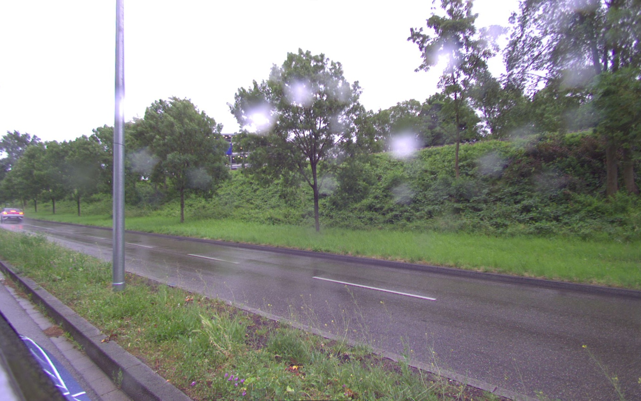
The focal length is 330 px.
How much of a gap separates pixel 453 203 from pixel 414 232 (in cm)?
358

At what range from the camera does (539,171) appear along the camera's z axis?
57.3 ft

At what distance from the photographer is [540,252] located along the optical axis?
1037 cm

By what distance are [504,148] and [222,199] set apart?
26.0 metres

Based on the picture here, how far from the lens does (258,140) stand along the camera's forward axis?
49.5ft

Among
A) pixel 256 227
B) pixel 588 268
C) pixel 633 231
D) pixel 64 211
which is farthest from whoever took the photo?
pixel 64 211

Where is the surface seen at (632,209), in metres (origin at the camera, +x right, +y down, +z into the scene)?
(12.55, 0.39, 13.18)

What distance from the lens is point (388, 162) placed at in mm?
26751

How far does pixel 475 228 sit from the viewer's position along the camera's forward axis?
593 inches

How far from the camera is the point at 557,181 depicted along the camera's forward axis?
52.6 ft

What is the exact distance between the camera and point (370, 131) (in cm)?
1572

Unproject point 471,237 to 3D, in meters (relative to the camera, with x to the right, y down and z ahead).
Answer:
(6.55, 1.57, 13.97)

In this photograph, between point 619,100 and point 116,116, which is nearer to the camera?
point 116,116

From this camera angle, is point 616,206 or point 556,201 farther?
point 556,201

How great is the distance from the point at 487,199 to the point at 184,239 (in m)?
16.3

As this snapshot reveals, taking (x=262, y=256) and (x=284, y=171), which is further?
(x=284, y=171)

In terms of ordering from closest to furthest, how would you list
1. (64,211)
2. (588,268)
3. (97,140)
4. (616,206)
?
(588,268), (616,206), (97,140), (64,211)

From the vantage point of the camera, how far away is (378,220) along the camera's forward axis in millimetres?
19475

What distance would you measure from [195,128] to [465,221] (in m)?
20.1

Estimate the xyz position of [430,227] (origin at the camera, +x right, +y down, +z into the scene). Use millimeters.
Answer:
(5648, 1315, 16356)

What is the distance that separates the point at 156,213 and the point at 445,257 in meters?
34.4

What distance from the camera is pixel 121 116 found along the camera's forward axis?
5.40 meters

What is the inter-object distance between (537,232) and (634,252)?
153 inches
